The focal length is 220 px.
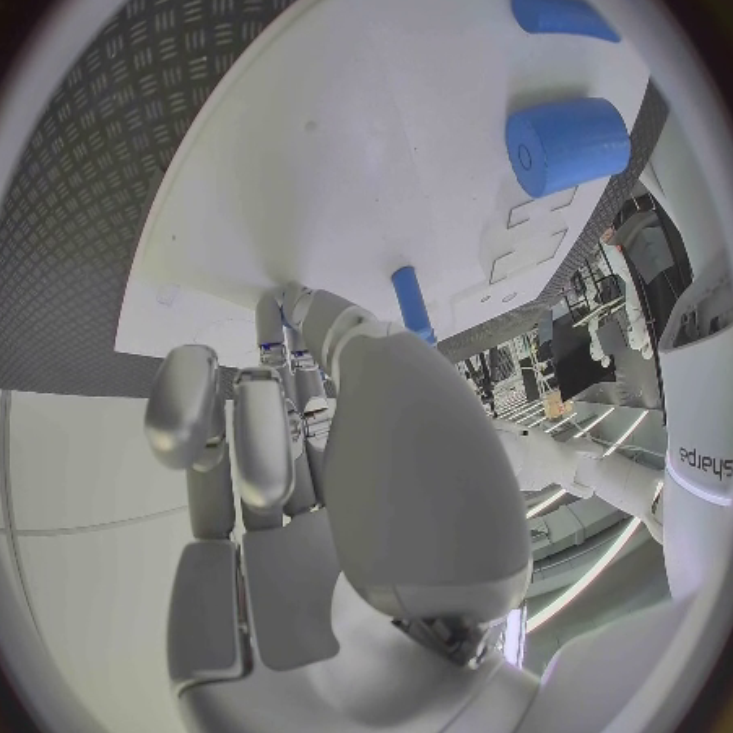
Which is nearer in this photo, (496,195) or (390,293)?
(496,195)

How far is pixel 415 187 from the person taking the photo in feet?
0.309

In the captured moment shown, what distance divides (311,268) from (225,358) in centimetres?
12.9

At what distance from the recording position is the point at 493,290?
217mm

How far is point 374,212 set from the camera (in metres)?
0.103

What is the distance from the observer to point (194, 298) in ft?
0.357

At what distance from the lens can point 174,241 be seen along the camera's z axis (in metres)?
0.073

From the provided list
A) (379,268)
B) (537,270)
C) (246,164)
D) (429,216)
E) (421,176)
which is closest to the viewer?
(246,164)

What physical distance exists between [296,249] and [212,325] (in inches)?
3.42

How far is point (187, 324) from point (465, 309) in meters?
0.276

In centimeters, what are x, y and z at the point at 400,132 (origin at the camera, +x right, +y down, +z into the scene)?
(1.4, -7.5, 6.8)

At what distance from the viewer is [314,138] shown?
2.51 inches

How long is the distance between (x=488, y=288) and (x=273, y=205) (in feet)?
0.702

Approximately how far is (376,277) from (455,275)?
7.4cm

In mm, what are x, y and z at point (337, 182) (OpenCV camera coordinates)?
(-12, -65, 84)

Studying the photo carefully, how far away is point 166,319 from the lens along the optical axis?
0.364 feet

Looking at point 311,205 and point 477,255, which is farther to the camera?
point 477,255

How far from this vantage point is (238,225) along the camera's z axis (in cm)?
8.4

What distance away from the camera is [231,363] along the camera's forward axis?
204 mm

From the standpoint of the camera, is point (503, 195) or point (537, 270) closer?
point (503, 195)

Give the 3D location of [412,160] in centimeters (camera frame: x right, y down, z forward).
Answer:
(2.1, -7.3, 8.0)

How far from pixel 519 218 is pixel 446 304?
0.110m

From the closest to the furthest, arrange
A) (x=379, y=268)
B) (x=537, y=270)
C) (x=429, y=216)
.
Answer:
(x=429, y=216), (x=379, y=268), (x=537, y=270)
